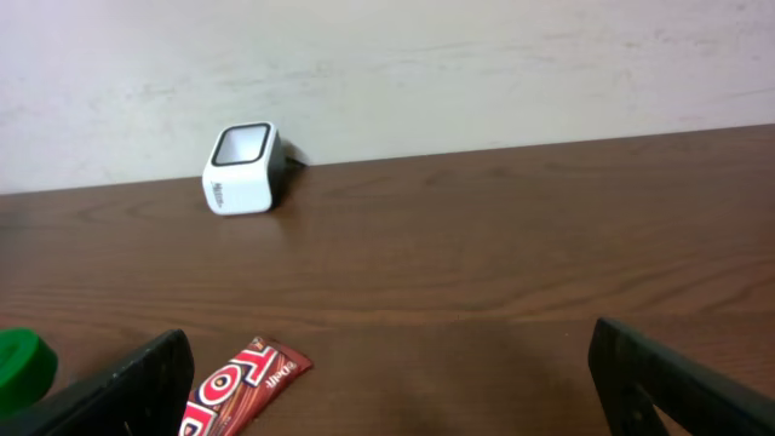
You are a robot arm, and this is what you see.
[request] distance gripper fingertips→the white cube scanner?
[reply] Looks like 42.4 cm.
